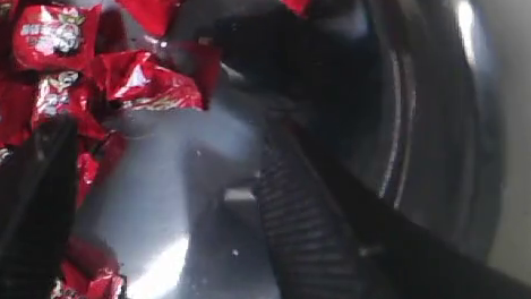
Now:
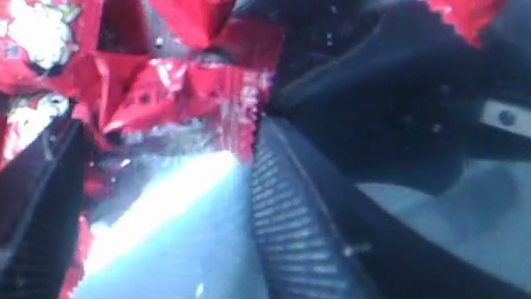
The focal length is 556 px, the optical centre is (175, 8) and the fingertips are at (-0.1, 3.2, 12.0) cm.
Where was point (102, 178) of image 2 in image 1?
[105, 132]
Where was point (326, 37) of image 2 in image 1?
[232, 26]
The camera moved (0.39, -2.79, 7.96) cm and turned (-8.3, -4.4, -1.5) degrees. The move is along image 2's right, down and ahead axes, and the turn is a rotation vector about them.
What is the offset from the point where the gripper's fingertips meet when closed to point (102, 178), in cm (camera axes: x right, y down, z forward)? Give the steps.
Same point in image 1: (105, 132)
Lens distortion: small
Without the rotation = (105, 132) rotated by (8.3, 4.4, 1.5) degrees = (147, 48)
Shift in y = 48 - 178 = -130 px
Pixels from centre = 48 - 8 = 40 px
Depth = (focal length · move down - pixels from centre · move ahead) / shift = (556 · (-2.79) - 40 · 7.96) / (-130) = (-1551.24 - 318.4) / (-130) = -1869.64 / (-130) = 14.4 cm
Right of the camera = (x - centre x) · depth / focal length = (102 - 175) · 14.4 / 556 = -1.9 cm
Down from the camera = (y - centre y) · depth / focal length = (178 - 8) · 14.4 / 556 = 4.4 cm
From the fingertips = (right, down, depth) - fingertips = (-1.9, 4.4, 14.4) - (-0.1, 3.2, 12.0) = (-1.8, 1.2, 2.4) cm
Between the fingers? no
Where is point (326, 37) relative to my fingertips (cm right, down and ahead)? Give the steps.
Same point in image 1: (232, 26)
Lens distortion: small
Without the rotation = (232, 26) rotated by (8.3, 4.4, 1.5) degrees = (277, -53)
Shift in y = -53 - 37 = -90 px
Pixels from centre = -53 - 8 = -61 px
Depth = (focal length · move down - pixels from centre · move ahead) / shift = (556 · (-2.79) - (-61) · 7.96) / (-90) = (-1551.24 - (-485.56)) / (-90) = -1065.68 / (-90) = 11.8 cm
Right of the camera = (x - centre x) · depth / focal length = (326 - 175) · 11.8 / 556 = 3.2 cm
Down from the camera = (y - centre y) · depth / focal length = (37 - 8) · 11.8 / 556 = 0.6 cm
From the fingertips = (right, down, depth) - fingertips = (3.2, 0.6, 11.8) - (-0.1, 3.2, 12.0) = (3.3, -2.6, -0.2) cm
Between the fingers? no
